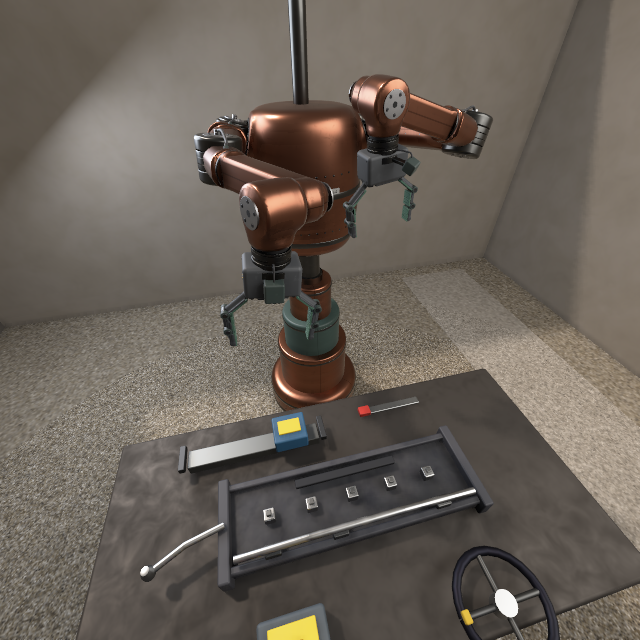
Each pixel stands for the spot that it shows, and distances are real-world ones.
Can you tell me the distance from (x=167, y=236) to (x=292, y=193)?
90.03 inches

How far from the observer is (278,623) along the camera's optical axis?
0.572m

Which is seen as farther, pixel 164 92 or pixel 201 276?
pixel 201 276

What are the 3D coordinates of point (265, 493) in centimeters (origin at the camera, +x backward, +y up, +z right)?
(-76.9, -43.1, -13.5)

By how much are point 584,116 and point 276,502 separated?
2.967m

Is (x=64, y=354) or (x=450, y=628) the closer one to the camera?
(x=450, y=628)

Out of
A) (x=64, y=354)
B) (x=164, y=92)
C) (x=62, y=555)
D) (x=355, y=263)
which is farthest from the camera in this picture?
(x=355, y=263)

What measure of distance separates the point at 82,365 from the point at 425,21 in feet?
10.486

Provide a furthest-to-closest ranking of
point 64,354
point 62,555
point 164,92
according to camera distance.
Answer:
point 64,354, point 164,92, point 62,555

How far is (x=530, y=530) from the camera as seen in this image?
72.8cm

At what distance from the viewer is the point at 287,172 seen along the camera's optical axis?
0.502m

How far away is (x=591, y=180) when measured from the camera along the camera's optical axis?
2130 mm

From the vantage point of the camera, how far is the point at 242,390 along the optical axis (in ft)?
6.608

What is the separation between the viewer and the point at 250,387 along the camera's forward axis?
203.1 cm

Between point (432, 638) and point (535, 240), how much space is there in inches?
113.97

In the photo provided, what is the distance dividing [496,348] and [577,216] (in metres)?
1.130

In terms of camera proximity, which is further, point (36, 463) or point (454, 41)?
point (454, 41)

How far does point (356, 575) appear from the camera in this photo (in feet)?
2.198

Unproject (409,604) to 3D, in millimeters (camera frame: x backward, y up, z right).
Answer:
(-634, -582, 183)

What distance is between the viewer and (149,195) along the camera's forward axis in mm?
2157

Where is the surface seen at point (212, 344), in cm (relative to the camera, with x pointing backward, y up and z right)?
(-233.7, -18.5, -81.1)

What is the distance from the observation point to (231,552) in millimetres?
675

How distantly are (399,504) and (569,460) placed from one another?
147.1 centimetres
